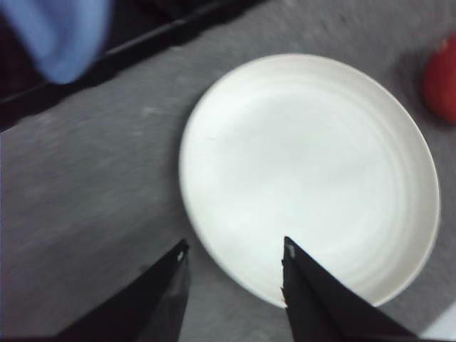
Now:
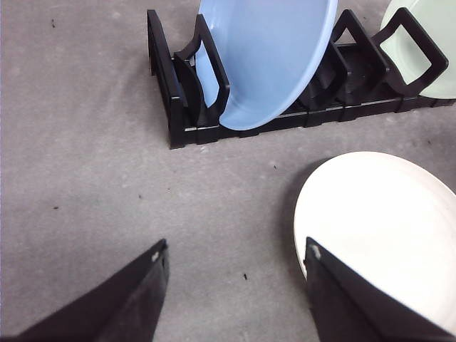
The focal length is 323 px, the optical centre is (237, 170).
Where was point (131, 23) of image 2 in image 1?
out of view
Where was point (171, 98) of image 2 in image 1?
out of view
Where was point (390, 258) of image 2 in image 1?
[313, 186]
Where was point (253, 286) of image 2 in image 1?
hidden
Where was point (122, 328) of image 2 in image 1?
on the gripper
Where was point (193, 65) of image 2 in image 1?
out of view
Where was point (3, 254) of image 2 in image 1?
out of view
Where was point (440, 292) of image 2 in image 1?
[375, 208]
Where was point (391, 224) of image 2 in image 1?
[309, 144]
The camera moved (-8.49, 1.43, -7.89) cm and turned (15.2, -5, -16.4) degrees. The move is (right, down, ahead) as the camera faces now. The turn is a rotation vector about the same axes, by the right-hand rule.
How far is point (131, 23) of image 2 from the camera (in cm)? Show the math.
Same point in image 1: out of view, so can't triangulate
Depth by eye: about 43.1 cm
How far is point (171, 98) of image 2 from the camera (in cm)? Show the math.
Same point in image 1: out of view, so can't triangulate
Depth by eye: about 28.5 cm
